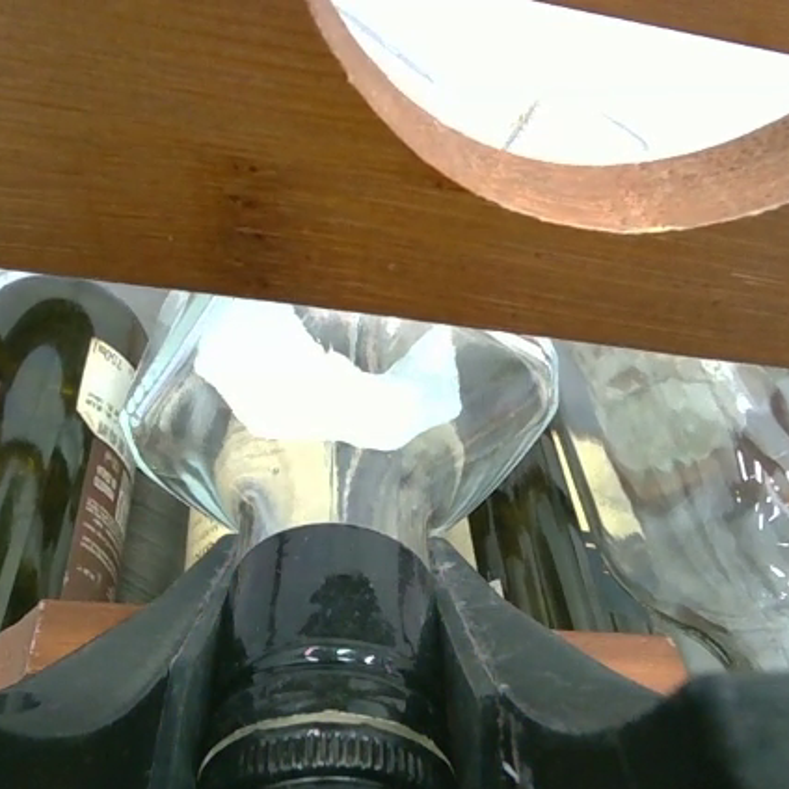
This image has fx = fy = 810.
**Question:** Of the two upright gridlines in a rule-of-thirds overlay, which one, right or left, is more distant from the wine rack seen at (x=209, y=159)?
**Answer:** right

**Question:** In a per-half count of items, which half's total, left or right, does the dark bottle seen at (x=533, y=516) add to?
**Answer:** right

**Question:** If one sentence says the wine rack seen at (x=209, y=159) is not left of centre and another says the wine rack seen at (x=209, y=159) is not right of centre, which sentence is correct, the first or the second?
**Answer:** the second

